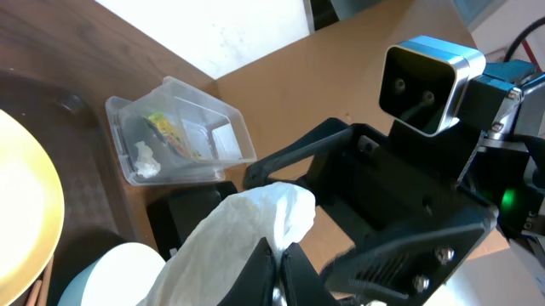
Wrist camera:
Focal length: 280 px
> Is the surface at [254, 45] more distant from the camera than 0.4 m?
Yes
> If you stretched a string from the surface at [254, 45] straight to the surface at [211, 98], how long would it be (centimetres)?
I get 38.0 cm.
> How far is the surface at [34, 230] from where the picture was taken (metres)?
That's 0.241 m.
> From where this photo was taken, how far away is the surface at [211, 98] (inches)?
I'd estimate 20.5 in.
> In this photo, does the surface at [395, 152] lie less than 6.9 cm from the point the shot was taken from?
No
